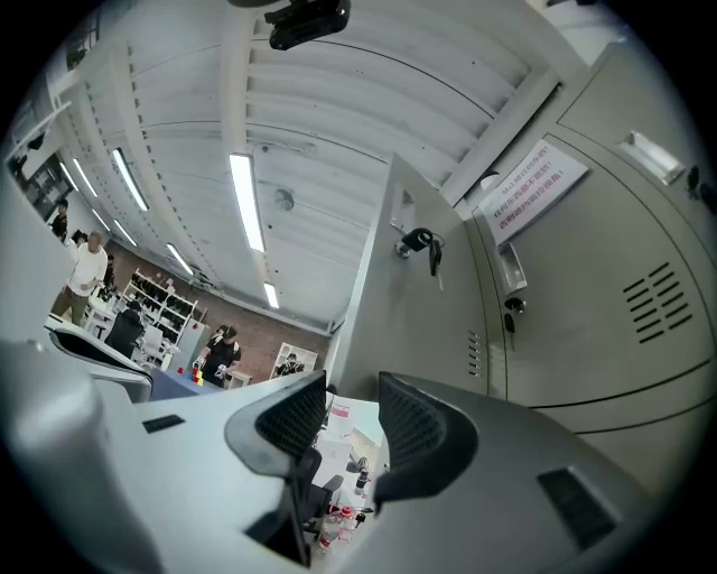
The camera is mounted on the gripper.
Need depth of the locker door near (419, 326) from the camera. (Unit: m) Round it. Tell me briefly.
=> From the viewpoint of this photo, the locker door near (419, 326) is 0.14 meters away.
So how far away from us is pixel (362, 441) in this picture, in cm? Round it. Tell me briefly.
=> From the viewpoint of this photo, pixel (362, 441) is 160 centimeters away.
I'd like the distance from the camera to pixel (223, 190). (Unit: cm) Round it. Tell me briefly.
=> In this image, the depth of pixel (223, 190) is roughly 160 centimeters.
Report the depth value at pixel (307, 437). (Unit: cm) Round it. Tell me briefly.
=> The distance between the lens and pixel (307, 437) is 7 centimeters.
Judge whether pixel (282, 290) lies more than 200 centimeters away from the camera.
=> yes
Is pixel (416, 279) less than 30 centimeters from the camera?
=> yes
